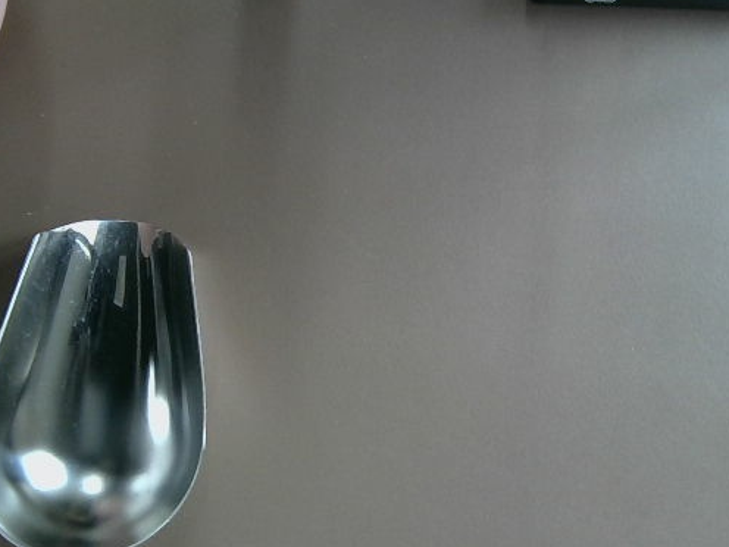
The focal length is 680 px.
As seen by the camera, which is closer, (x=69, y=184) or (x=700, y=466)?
(x=69, y=184)

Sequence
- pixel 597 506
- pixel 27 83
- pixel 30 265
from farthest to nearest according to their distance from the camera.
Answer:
pixel 597 506, pixel 27 83, pixel 30 265

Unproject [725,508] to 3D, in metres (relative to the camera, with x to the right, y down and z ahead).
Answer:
(0.187, 0.121, 0.355)

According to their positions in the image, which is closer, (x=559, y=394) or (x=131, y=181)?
(x=131, y=181)

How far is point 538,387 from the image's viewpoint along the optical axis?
34.4 cm

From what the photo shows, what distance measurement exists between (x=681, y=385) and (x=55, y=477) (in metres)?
0.305

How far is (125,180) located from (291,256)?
8.7cm

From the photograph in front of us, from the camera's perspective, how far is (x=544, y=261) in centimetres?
34.6

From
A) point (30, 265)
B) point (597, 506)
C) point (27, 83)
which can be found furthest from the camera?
point (597, 506)

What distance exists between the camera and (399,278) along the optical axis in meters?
0.336

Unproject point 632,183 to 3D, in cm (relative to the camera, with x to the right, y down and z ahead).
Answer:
(13.6, -4.6, 35.2)

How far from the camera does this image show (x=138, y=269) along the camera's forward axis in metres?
0.309

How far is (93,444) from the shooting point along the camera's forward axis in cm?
29.4

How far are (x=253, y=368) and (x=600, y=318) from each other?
0.578ft

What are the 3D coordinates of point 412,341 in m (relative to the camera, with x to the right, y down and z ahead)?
(0.024, 0.034, 0.337)

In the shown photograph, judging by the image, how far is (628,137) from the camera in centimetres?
35.2

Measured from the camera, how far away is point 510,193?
344mm

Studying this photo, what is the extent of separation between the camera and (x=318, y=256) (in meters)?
0.332

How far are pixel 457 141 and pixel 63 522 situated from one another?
25.2cm

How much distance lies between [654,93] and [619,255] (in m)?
0.085

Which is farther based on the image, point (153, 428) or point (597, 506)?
point (597, 506)

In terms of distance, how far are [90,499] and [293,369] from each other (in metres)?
0.107

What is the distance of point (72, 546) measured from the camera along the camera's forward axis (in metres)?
0.278
